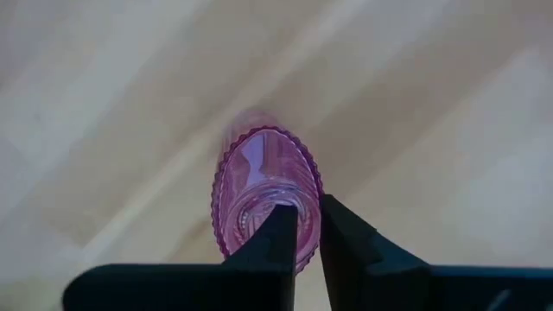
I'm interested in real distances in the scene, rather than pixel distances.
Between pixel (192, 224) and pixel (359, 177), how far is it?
10.8cm
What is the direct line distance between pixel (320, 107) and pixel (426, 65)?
6.0cm
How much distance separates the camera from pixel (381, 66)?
14.8cm
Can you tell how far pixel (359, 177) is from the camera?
16.8cm
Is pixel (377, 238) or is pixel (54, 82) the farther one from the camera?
Pixel (54, 82)
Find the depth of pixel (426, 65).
14.8cm
